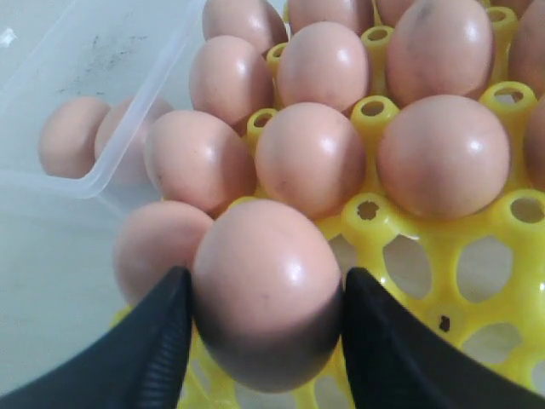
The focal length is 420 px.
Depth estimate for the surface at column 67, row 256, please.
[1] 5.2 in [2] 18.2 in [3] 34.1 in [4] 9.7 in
[4]

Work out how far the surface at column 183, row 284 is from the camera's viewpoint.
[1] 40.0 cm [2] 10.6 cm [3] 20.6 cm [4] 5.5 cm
[2]

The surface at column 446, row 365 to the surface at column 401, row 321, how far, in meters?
0.016 m

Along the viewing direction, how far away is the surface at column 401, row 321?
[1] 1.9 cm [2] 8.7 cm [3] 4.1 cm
[2]

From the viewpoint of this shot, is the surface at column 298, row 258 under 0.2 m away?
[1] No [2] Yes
[2]

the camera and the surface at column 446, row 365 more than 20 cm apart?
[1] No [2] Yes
[1]

